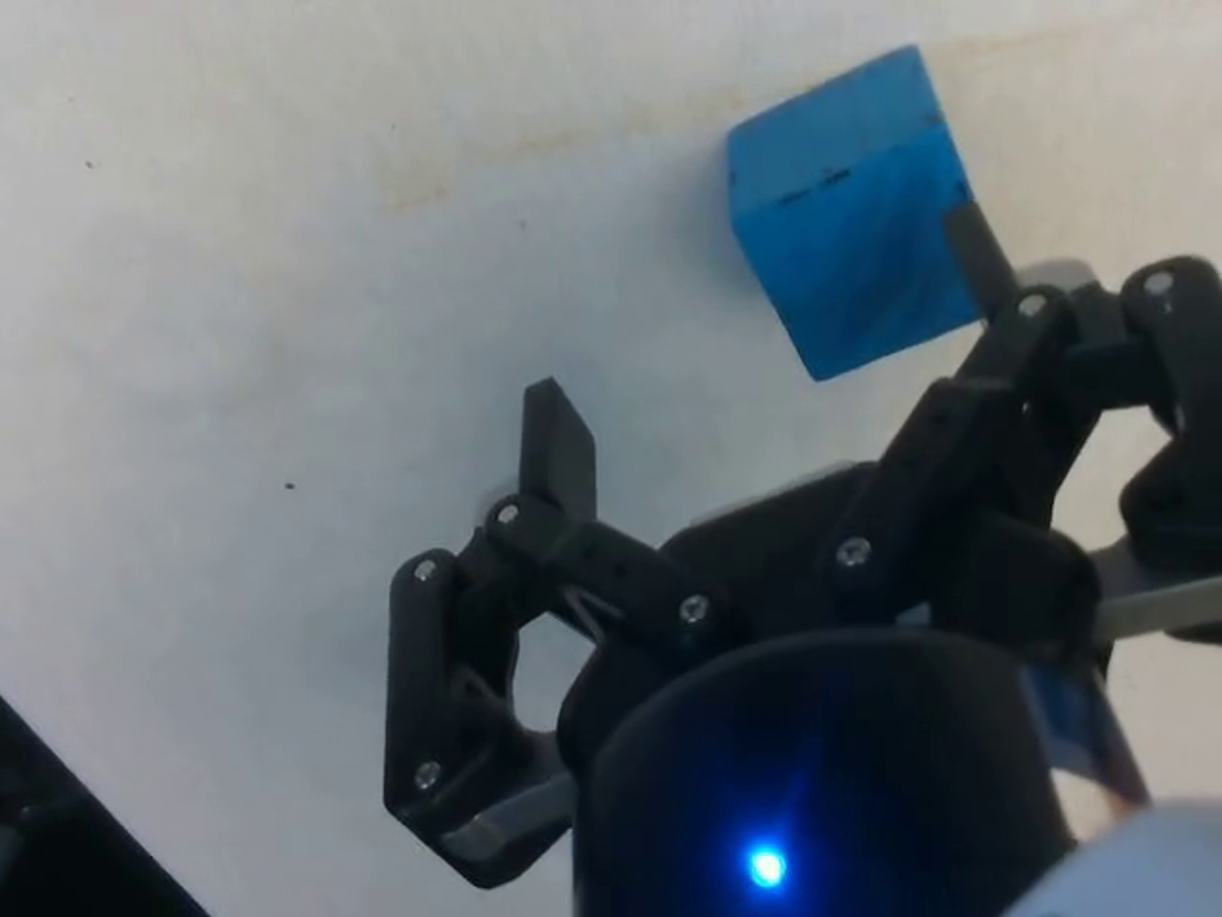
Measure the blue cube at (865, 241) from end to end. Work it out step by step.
Actual span ≈ 6.8 cm
Opposite edges: (807, 91), (907, 347)
Apparent span = sqrt((907 - 807)^2 + (347 - 91)^2) = 275 px
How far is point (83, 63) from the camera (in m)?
0.30
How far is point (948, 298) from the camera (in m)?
0.26
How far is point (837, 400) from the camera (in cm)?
34.3
